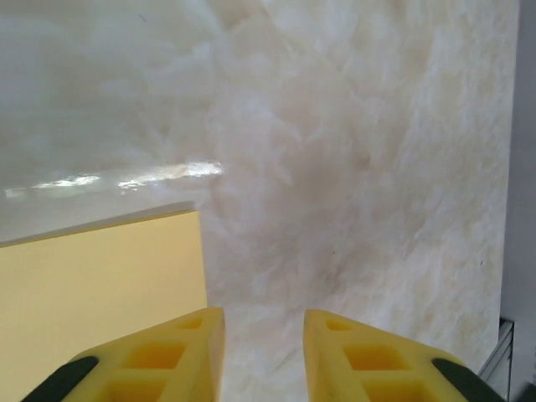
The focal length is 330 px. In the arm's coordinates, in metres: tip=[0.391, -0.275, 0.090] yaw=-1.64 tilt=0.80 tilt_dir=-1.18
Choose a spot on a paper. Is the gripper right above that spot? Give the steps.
Paper: pixel (101, 277)
Going straight down, the gripper lands at: (150, 262)
Gap right in the image ≈ -0.021 m
Gap up in the image ≈ -0.002 m
Image right, in the arm's axes = (cos(yaw), sin(yaw)) = (cos(-1.64), sin(-1.64)) = (-0.069, -0.998)
Image up, in the arm's axes = (-sin(yaw), cos(yaw)) = (0.998, -0.069)
Move = gap right × image right + gap up × image up = -0.021 × (-0.069, -0.998) + (-0.002) × (0.998, -0.069) = (-0.001, 0.021) m
Goal = tip + move = (0.391, -0.275) + (-0.001, 0.021) = (0.390, -0.254) m
Length of the move = √((-0.001)² + 0.021²) = 0.021 m
Lined up (within 0.02 m)? 0.021 ≥ 0.02, so no
